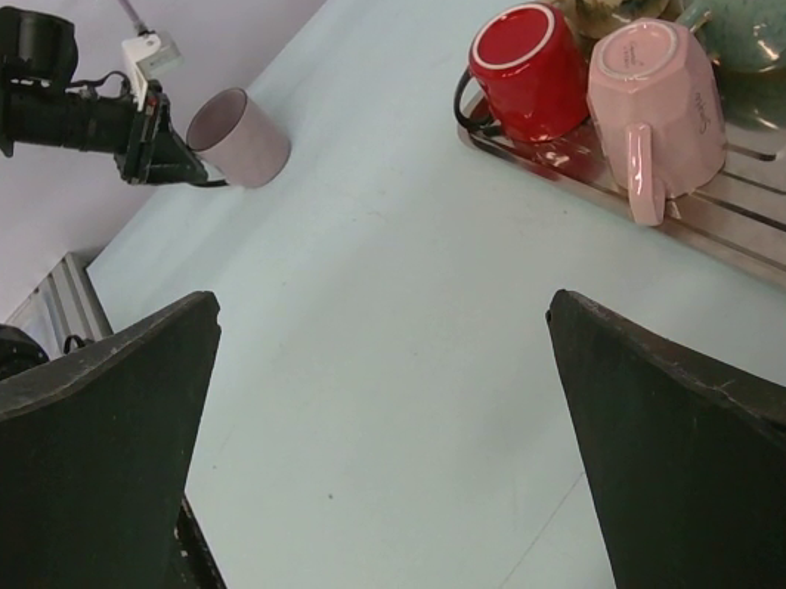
Suppose the cup stays put and the red mug gets nudged toward it. Seen from the camera, does the red mug slide left or right?
Answer:
right
Is a leftward move in the image the correct choice for getting from the red mug to the cup?
Answer:
no
After turning the picture upside down, would the cup end up nearer the bottom edge than the pink handle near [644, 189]?
Answer:
yes
If the image is read out row by row starting from the top, is the pink handle reached after the red mug?
Answer:
yes
